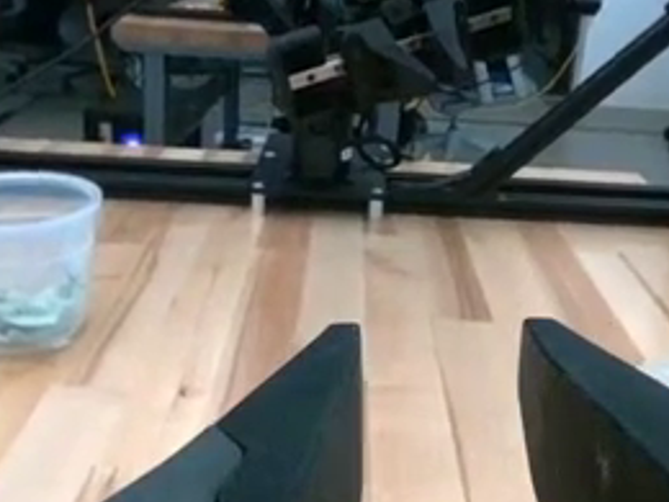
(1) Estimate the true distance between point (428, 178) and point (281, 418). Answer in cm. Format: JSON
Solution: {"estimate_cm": 71.5}
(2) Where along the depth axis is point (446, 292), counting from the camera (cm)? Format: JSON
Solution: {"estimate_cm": 60.6}
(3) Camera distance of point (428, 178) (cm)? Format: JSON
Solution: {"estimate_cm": 78.2}
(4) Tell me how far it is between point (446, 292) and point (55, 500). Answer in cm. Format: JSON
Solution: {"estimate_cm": 31.6}
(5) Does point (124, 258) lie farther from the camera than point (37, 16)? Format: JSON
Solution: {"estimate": false}
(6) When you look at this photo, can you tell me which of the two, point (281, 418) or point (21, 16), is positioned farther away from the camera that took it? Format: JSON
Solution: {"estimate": "point (21, 16)"}
